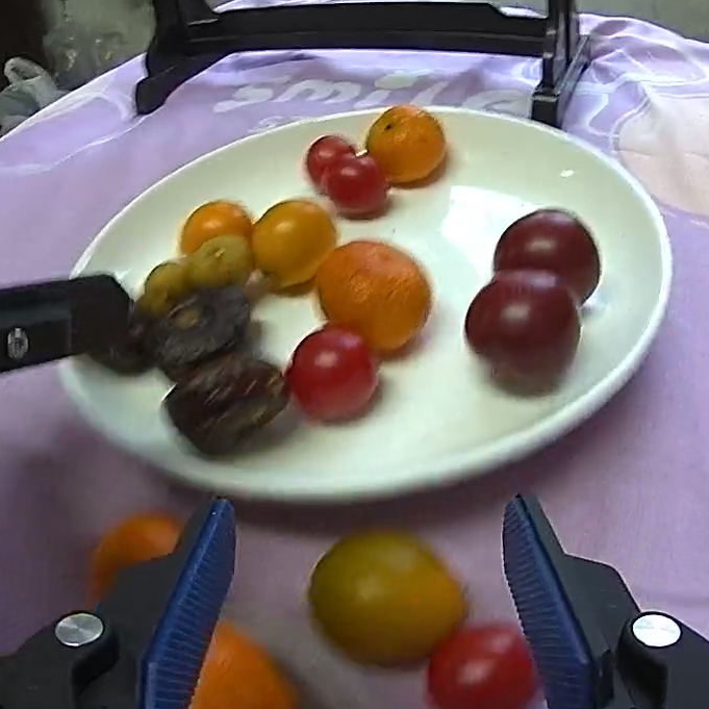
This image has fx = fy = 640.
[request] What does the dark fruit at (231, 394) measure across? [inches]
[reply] Close to 1.4 in.
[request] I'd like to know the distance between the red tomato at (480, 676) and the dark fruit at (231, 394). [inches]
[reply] Straight line: 4.2 in.
